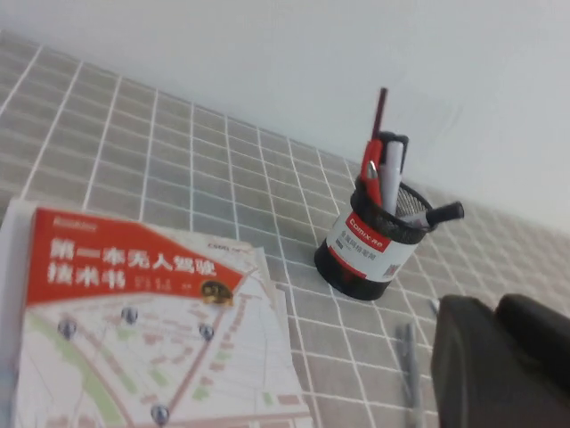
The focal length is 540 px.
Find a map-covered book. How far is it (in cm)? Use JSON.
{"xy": [153, 325], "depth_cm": 35.2}
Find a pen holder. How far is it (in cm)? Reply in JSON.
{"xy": [362, 253], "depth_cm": 51.0}
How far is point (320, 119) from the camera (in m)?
0.785
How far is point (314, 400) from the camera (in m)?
0.408
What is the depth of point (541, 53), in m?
0.766
